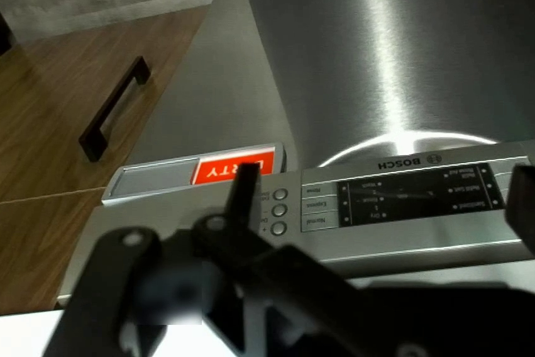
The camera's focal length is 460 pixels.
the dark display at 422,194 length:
12 centimeters
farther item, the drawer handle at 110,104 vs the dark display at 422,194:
the drawer handle
